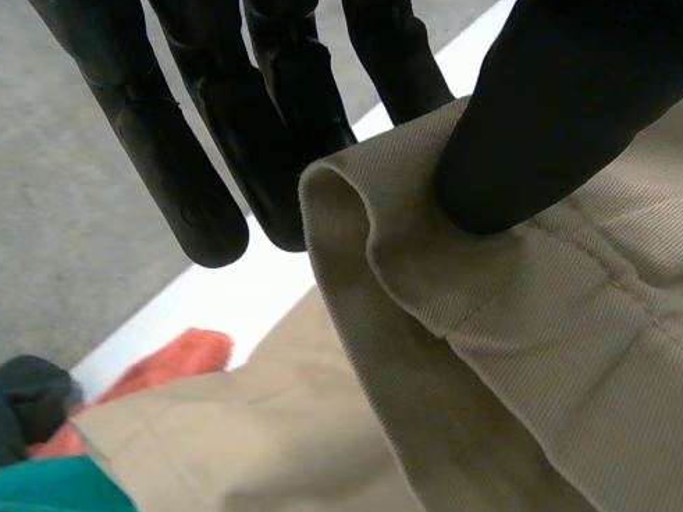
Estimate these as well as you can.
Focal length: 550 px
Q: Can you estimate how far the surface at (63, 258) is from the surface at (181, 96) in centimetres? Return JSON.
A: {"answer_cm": 26.1}
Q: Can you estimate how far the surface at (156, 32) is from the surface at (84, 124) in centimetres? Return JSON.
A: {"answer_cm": 15.0}
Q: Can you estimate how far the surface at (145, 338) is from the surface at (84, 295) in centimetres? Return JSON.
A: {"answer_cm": 13.2}
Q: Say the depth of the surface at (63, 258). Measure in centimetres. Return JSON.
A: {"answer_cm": 70.6}
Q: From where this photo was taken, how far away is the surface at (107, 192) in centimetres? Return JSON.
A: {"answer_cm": 71.8}
